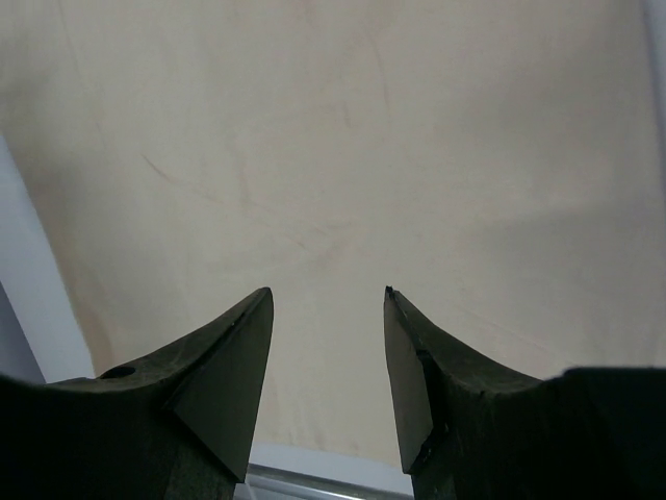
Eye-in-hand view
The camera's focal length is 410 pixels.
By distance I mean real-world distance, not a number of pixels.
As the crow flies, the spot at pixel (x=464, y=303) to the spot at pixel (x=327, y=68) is 7.4 inches.
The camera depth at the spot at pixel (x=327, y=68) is 11.1 inches.
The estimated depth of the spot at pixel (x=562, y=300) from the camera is 9.9 inches.
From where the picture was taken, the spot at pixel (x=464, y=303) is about 11.1 inches away.
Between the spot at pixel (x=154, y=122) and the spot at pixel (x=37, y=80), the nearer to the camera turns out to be the spot at pixel (x=154, y=122).
